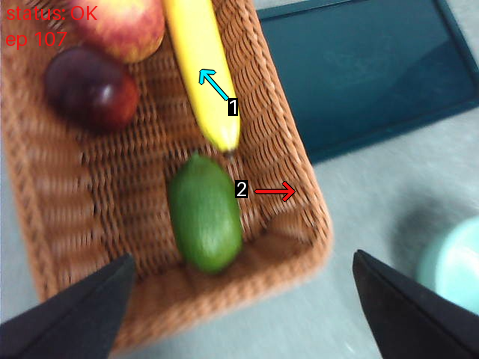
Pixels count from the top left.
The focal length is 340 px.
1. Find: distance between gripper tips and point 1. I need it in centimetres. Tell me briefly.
Approximately 18.6 centimetres.
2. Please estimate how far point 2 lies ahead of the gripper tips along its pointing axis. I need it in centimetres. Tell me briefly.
13.5 centimetres from the fingertips.
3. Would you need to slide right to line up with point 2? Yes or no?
yes
